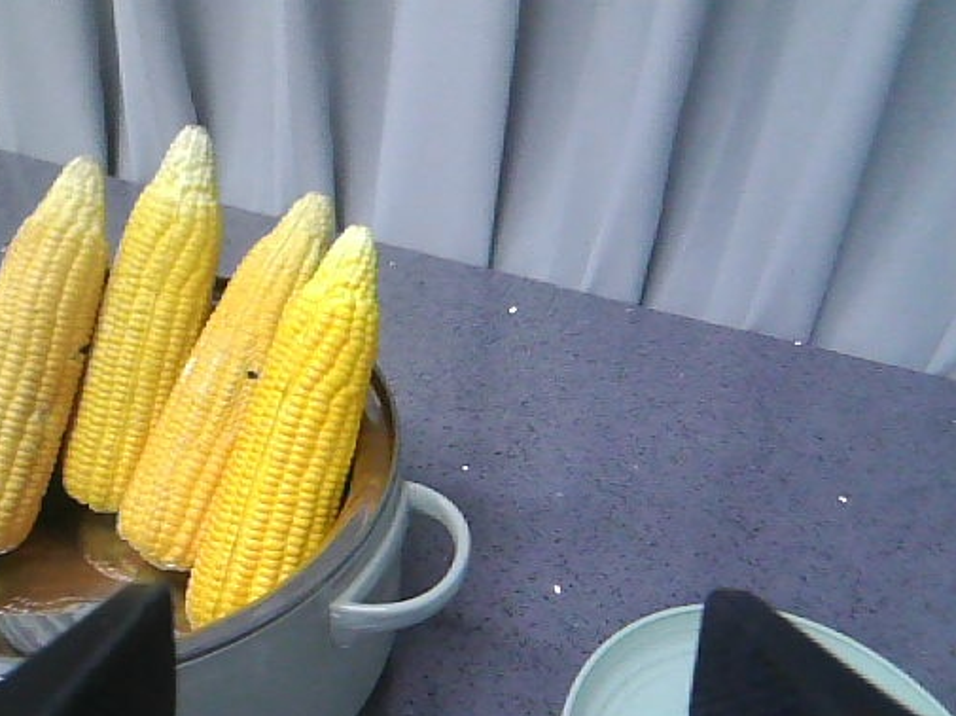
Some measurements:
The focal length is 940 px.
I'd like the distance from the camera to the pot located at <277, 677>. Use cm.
Estimated at 33.8 centimeters.
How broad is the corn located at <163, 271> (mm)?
Around 43 millimeters, I'd say.
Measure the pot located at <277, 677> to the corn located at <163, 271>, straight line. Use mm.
They're about 191 millimeters apart.
